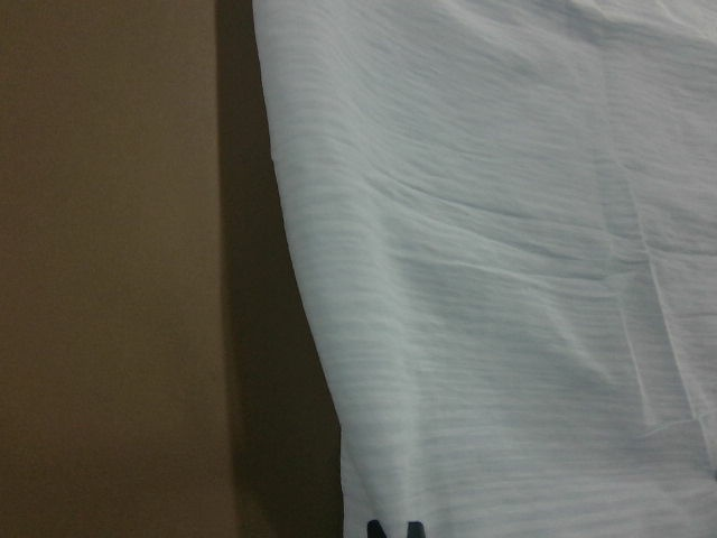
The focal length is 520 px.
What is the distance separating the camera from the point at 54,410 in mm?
152

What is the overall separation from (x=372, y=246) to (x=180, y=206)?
6.8cm

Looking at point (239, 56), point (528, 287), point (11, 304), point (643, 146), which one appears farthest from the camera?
point (643, 146)

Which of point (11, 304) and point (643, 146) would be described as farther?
point (643, 146)

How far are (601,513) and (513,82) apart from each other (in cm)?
19.6

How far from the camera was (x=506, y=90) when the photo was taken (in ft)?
0.820

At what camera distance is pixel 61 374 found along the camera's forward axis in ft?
0.508

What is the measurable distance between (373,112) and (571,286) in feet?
0.386

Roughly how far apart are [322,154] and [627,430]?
17.8 centimetres

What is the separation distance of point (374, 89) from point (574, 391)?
0.503ft

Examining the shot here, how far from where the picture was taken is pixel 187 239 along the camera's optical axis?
0.585 ft

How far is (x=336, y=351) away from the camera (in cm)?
15.9

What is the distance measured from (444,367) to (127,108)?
14.9 cm

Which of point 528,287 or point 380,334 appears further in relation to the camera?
point 528,287

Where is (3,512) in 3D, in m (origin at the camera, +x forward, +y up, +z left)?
(0.142, -0.066, 0.097)

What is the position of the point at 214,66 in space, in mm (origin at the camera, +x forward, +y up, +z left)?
(198, 78, 55)

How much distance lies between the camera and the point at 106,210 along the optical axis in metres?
0.171

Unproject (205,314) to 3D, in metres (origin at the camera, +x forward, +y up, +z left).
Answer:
(0.175, -0.014, 0.051)

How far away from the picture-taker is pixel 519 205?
0.773 feet

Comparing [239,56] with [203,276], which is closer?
[203,276]

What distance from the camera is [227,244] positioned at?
7.21 inches

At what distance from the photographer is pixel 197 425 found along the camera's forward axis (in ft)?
0.543

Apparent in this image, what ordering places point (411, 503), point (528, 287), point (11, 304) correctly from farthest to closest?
point (528, 287)
point (411, 503)
point (11, 304)
